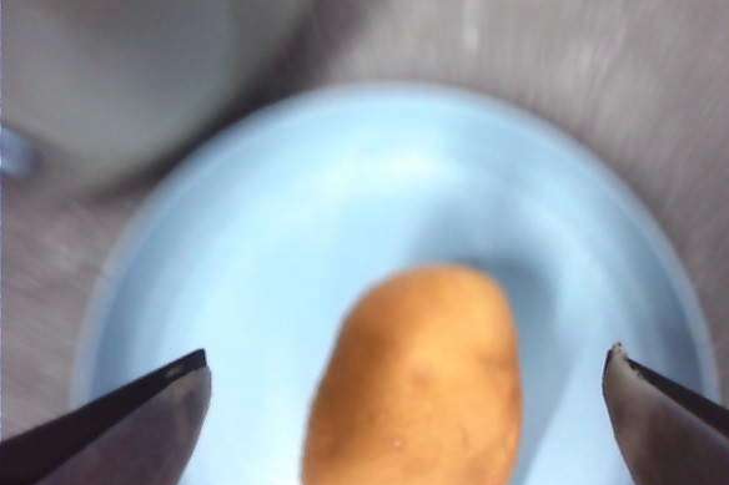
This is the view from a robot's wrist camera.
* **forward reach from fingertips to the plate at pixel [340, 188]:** 89 mm
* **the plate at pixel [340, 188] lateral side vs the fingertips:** Left
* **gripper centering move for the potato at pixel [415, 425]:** Right: 1 mm / down: 17 mm
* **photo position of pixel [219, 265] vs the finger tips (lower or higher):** Higher
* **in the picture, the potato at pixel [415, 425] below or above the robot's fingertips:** Below
